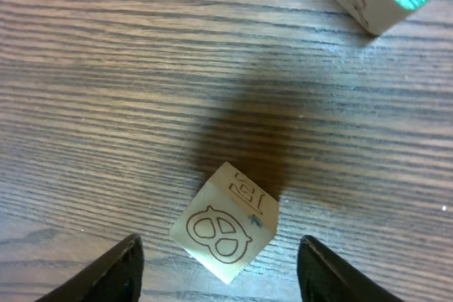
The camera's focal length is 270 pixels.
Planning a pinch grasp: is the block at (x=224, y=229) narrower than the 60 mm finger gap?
yep
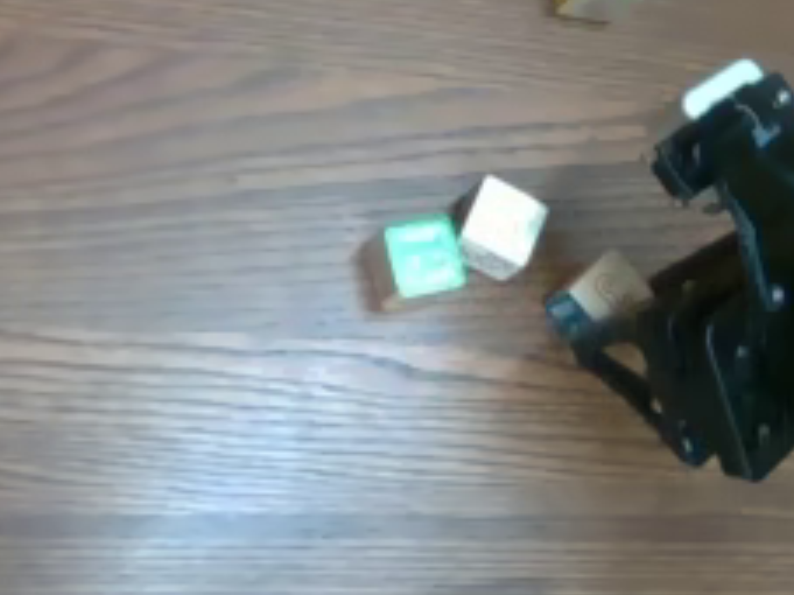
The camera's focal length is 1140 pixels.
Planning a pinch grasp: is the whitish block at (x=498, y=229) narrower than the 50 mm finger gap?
yep
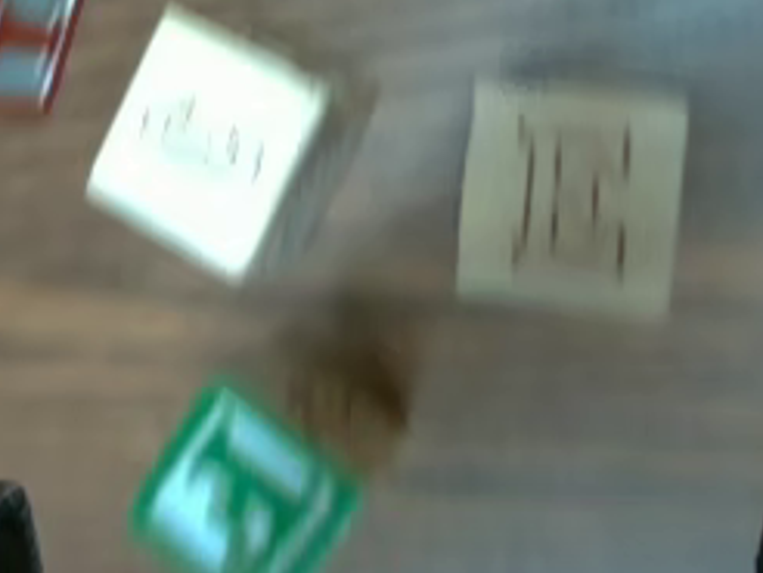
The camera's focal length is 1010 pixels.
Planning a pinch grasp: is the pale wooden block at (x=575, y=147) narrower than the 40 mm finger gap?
yep
